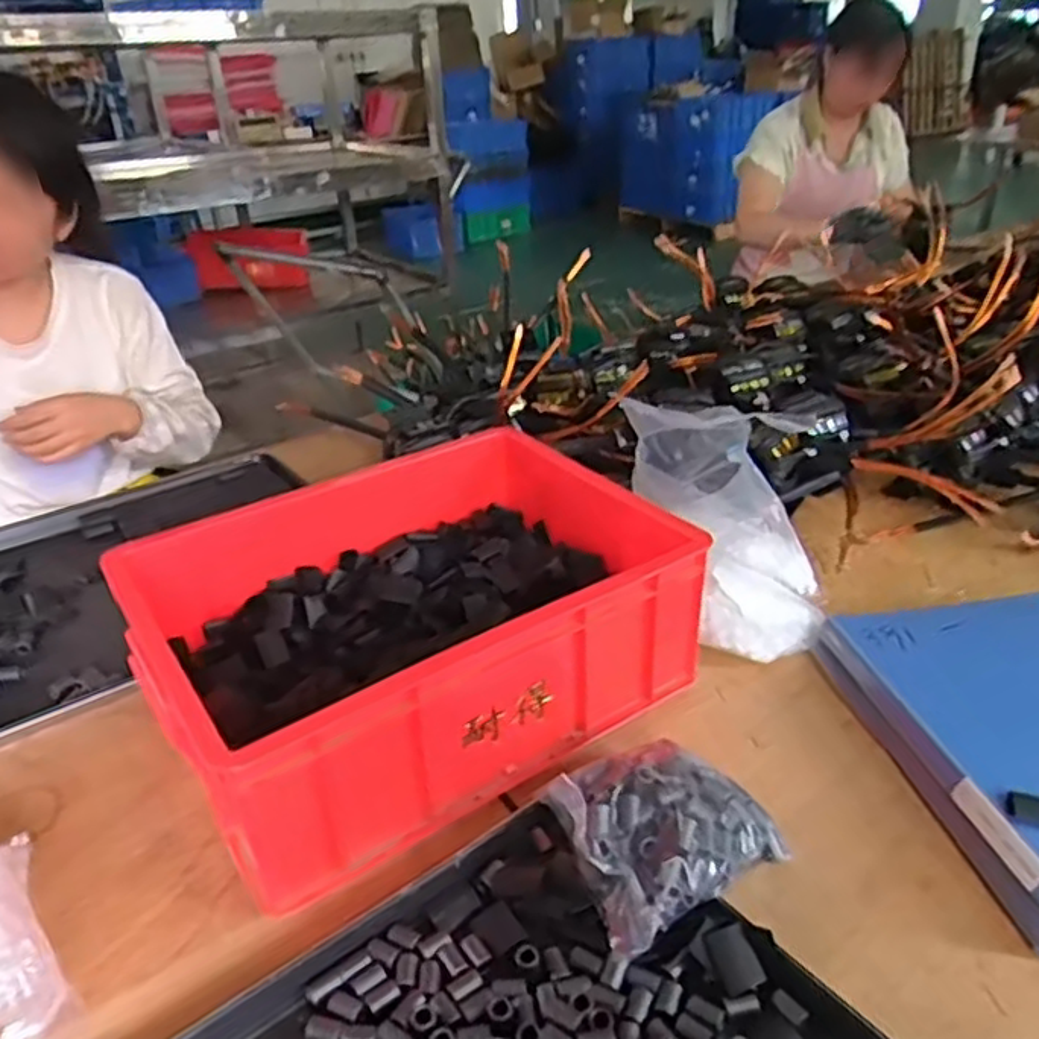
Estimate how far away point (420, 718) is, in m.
0.651
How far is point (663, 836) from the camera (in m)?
0.532
